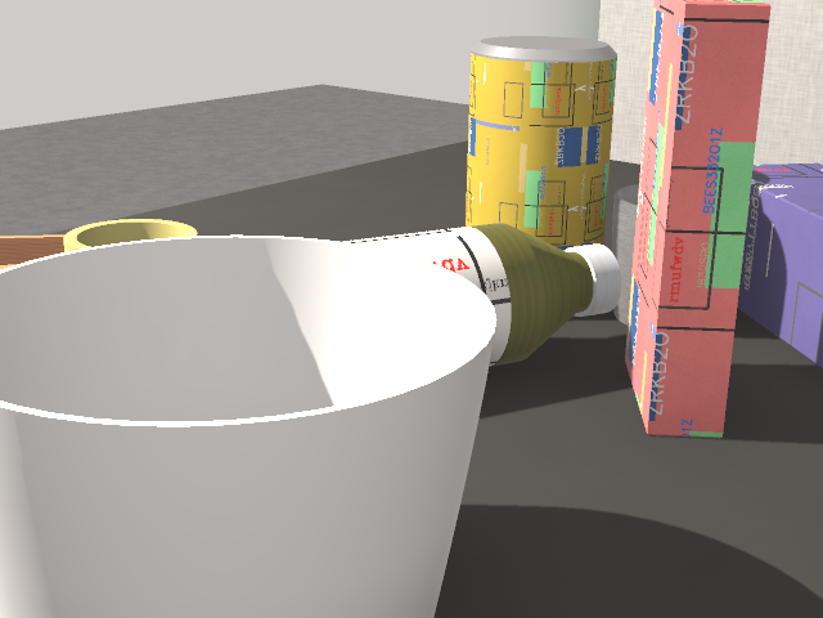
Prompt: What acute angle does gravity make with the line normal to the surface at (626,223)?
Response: 89°

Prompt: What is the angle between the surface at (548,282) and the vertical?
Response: 21°

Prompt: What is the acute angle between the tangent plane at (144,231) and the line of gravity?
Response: 0°

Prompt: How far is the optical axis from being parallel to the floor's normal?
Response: 71°

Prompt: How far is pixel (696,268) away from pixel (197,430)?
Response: 227 millimeters

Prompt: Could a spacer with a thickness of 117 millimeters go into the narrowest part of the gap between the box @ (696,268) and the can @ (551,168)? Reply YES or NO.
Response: NO

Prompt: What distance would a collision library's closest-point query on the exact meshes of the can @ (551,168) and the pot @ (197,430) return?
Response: 186 millimeters

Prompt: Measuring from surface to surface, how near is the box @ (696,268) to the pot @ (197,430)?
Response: 105 millimeters

